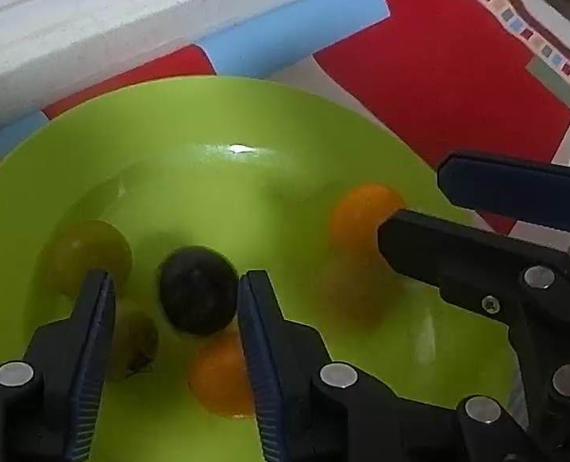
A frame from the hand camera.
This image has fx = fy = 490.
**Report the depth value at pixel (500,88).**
Around 31.5 cm.

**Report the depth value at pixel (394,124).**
Around 26.4 cm.

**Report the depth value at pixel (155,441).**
Around 14.9 cm.

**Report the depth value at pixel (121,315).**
Around 14.5 cm.

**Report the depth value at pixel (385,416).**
Around 7.7 cm.

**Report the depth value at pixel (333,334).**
Around 18.7 cm.

